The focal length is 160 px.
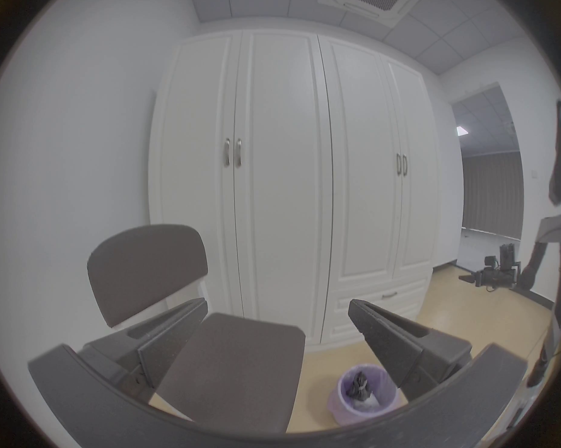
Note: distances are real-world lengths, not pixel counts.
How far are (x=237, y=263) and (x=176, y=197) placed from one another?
37.5 centimetres

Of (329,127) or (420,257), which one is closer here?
(329,127)

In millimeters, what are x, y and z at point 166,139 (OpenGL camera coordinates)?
(-482, 362, -522)

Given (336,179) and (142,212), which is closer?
(336,179)

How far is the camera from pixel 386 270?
0.72 meters

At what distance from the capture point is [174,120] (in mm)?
512

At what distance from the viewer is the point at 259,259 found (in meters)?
0.64

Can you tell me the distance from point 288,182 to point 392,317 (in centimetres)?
58.2

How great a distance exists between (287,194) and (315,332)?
73.2 cm

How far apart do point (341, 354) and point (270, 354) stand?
2.147 feet

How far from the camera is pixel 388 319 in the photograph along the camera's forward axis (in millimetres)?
63

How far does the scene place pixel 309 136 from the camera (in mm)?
584

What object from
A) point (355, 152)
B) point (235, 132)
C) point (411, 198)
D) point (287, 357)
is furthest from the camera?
point (411, 198)

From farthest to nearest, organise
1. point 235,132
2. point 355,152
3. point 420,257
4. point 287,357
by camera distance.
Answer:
point 420,257, point 355,152, point 235,132, point 287,357

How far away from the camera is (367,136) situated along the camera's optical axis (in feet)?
1.99

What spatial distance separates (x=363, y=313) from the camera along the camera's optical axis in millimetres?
75

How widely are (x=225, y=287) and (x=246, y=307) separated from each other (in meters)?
0.14

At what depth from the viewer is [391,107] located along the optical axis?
594 millimetres

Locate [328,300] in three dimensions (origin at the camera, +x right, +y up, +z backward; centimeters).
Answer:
(23.8, -37.5, -70.1)

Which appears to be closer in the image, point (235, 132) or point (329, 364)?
point (235, 132)

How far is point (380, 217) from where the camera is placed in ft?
2.19

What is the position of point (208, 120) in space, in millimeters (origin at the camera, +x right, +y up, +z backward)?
(-294, 426, -531)

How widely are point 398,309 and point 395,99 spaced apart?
1240 mm
